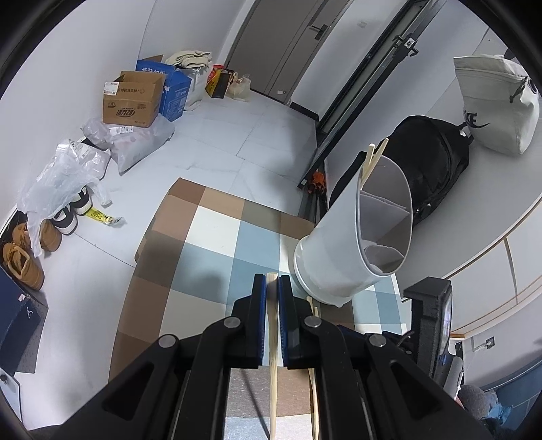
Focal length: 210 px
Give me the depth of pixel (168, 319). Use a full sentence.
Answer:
In this image, the depth of pixel (168, 319) is roughly 17.9 centimetres.
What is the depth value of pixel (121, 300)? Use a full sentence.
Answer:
The depth of pixel (121, 300) is 48.5 centimetres.
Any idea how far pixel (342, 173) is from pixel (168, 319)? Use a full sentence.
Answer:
Between pixel (342, 173) and pixel (168, 319), the distance is 111.5 centimetres.
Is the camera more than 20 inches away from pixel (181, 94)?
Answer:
Yep
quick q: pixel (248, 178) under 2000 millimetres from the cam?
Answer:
Yep
